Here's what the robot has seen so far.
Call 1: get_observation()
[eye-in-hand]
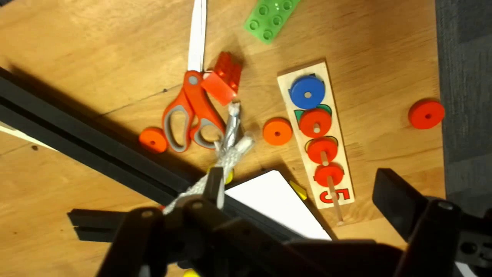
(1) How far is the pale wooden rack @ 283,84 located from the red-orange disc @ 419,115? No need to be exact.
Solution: 16cm.
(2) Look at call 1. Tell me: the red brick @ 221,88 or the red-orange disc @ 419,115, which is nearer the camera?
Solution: The red brick.
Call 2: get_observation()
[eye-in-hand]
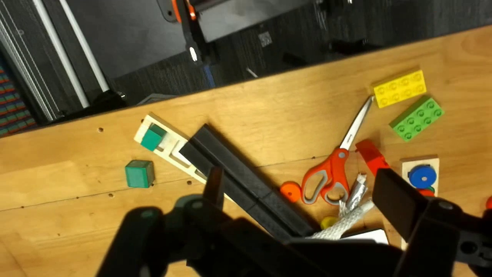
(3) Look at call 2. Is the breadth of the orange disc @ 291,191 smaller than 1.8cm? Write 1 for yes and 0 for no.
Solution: 0
